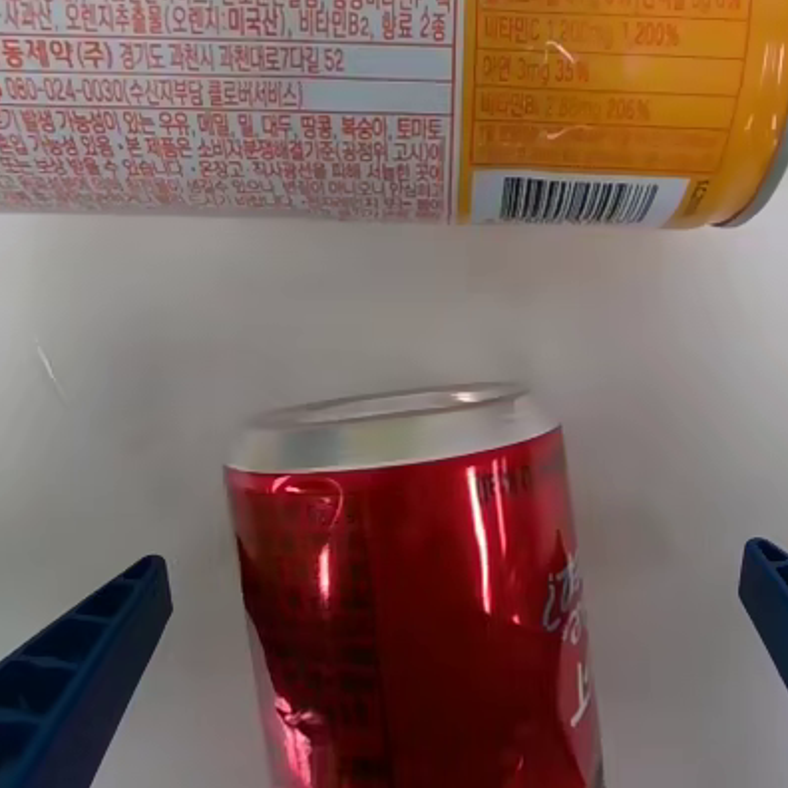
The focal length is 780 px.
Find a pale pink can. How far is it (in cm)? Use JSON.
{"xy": [381, 46], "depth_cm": 9.7}
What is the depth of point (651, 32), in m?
0.098
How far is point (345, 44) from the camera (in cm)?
9.7
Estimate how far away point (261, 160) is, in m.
0.106
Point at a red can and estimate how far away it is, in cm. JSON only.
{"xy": [430, 681], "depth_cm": 10.0}
